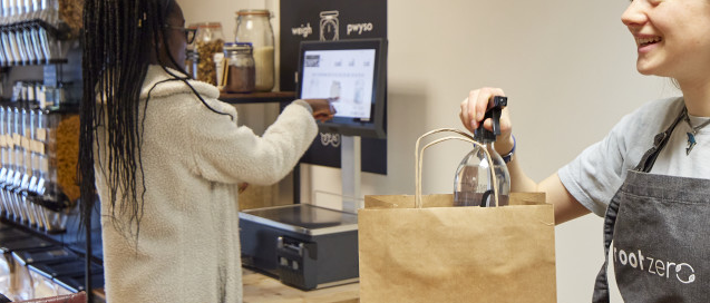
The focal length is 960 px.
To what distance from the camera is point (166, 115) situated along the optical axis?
2.71m

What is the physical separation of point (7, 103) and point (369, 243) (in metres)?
4.03

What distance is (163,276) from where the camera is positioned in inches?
111

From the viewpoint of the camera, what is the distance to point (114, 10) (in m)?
2.75

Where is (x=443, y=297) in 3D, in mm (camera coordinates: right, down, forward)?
(113, 188, 1234)

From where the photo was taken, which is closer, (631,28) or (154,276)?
(631,28)

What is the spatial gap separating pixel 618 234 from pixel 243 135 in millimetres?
1437

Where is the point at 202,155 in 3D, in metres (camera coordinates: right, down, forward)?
(-0.44, 0.01, 2.74)

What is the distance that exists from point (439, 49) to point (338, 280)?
2.94 feet

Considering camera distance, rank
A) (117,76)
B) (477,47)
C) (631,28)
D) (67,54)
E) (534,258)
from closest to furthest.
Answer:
(534,258) < (631,28) < (117,76) < (477,47) < (67,54)

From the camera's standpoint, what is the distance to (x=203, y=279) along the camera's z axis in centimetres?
285

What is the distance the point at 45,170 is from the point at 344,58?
1.68m

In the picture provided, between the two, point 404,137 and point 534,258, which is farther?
point 404,137

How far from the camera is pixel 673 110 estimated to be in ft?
5.30

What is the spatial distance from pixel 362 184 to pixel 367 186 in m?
0.03

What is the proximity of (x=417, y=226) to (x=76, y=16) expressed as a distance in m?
3.28

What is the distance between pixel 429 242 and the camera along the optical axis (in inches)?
48.4

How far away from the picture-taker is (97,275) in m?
4.23

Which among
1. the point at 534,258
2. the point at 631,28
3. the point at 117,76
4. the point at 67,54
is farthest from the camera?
the point at 67,54

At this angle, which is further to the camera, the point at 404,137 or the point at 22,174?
the point at 22,174

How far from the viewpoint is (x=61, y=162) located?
13.7 ft

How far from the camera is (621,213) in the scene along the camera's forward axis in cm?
155

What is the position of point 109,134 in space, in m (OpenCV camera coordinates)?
(-0.71, -0.05, 2.76)
